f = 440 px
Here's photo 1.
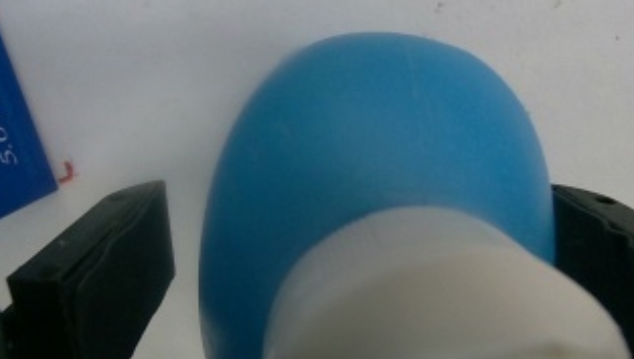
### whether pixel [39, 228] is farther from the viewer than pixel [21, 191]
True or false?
True.

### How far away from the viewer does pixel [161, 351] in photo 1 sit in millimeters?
Approximately 242 mm.

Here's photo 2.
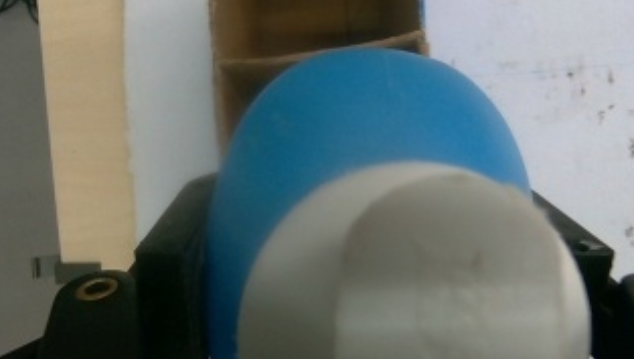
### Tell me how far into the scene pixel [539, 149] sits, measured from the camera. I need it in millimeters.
Approximately 360 mm.

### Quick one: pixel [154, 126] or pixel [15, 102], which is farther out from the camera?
Pixel [15, 102].

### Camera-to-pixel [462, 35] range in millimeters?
Approximately 358 mm.

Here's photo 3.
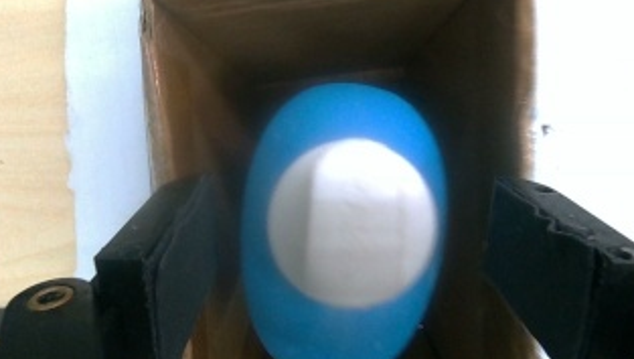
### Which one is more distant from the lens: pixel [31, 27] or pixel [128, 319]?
Pixel [31, 27].

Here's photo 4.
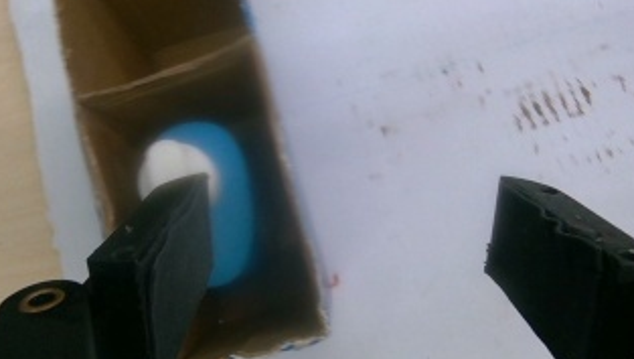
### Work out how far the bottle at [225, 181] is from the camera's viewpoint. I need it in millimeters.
Approximately 209 mm.

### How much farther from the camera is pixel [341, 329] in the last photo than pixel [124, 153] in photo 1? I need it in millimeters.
154 mm.

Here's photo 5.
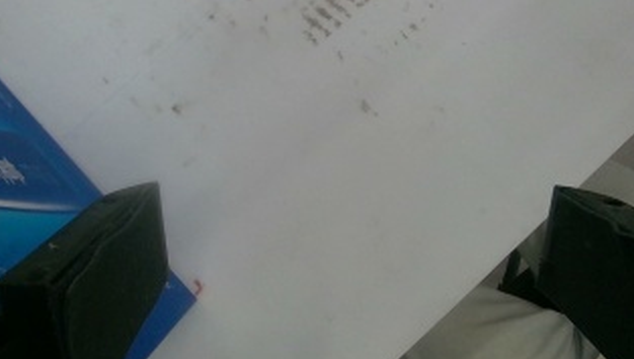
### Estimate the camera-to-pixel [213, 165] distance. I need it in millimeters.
Approximately 333 mm.

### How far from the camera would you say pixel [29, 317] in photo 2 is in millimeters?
Approximately 1121 mm.

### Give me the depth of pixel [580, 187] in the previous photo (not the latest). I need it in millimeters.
Approximately 379 mm.

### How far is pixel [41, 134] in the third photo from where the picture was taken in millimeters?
Approximately 301 mm.

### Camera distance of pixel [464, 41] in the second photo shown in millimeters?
Approximately 358 mm.

